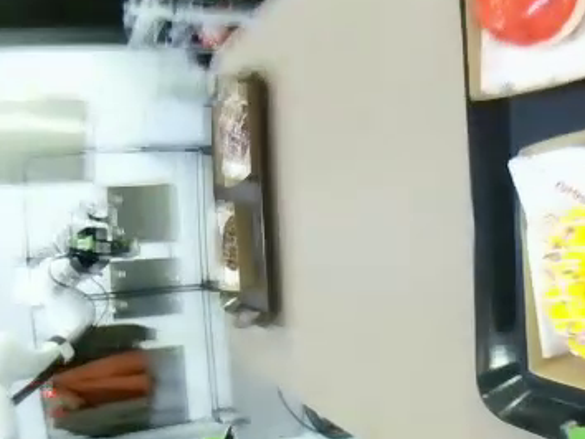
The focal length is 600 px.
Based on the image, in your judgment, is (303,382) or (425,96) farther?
(303,382)

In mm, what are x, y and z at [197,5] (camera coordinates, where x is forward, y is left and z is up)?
(3091, 534, 1152)

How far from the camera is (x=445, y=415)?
1.655 feet

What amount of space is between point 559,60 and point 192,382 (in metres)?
4.235

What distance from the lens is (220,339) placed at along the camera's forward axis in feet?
14.383

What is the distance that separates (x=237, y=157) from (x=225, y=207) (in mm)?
110

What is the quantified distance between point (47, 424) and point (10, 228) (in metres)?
1.378

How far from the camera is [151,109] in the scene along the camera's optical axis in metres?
4.334

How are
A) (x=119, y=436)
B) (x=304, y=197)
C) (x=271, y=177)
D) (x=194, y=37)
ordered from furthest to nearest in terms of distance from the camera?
(x=119, y=436)
(x=194, y=37)
(x=271, y=177)
(x=304, y=197)

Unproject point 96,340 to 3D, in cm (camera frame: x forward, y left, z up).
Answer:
(390.8, 135.5, -79.5)

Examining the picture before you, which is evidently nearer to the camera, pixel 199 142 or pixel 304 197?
pixel 304 197

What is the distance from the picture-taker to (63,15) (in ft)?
13.536

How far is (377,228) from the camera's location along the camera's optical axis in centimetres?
60.2

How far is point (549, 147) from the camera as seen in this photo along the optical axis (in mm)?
347

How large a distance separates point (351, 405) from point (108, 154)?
384.1 cm

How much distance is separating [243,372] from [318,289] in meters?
3.525

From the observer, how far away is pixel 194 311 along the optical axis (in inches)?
170.11

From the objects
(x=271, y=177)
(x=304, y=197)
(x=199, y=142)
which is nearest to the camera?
(x=304, y=197)

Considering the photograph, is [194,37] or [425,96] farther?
[194,37]

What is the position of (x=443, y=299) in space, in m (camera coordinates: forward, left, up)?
(0.501, -0.129, -0.068)

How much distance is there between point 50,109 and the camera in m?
4.057

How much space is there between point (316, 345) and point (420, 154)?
1.090ft

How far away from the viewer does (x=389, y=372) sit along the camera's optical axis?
59.6 centimetres
